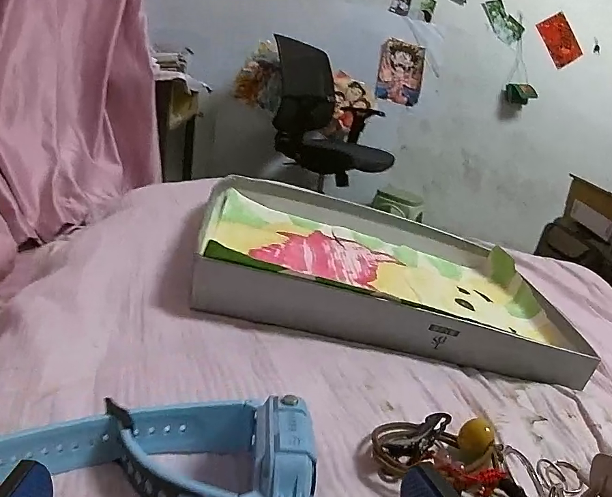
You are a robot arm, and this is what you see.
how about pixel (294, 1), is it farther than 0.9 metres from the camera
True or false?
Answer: True
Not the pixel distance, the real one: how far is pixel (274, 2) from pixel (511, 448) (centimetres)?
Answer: 224 centimetres
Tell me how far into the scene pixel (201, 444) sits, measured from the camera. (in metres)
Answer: 0.14 metres
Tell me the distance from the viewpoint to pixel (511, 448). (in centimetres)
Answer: 20 centimetres
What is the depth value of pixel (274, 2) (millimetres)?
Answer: 1931 millimetres
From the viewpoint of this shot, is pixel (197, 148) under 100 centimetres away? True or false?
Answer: False
